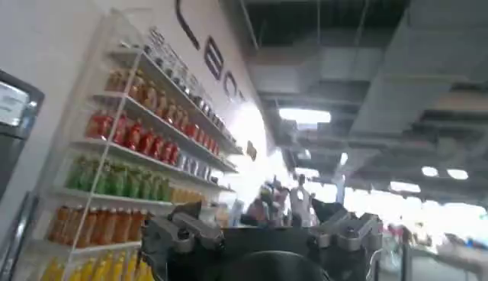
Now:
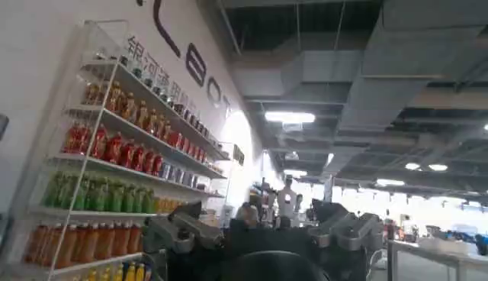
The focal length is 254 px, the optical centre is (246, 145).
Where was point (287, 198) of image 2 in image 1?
[299, 196]
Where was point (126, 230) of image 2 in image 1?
[142, 216]
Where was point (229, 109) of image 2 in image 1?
[244, 104]
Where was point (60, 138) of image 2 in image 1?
[84, 123]
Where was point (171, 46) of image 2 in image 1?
[191, 37]
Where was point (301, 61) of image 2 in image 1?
[319, 58]
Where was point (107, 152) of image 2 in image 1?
[127, 138]
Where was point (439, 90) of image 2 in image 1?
[463, 93]
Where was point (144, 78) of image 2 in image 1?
[165, 68]
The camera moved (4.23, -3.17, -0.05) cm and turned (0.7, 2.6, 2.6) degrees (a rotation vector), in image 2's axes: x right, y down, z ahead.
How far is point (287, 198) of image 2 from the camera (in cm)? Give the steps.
Same point in image 1: (299, 196)
Lens distortion: small
Corrected for the turn = (299, 196) rotated by (-0.7, -2.6, -2.6) degrees = (290, 197)
Disparity in x = 290 - 287 = 3 px, too small to triangulate
Estimated depth ≈ 373.3 cm
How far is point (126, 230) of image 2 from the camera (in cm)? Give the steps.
Same point in image 1: (142, 216)
Lens distortion: small
Corrected for the turn = (142, 216) rotated by (-0.7, -2.6, -2.6) degrees = (131, 226)
Disparity in x = 131 - 126 = 5 px, too small to triangulate
Estimated depth ≈ 181.0 cm
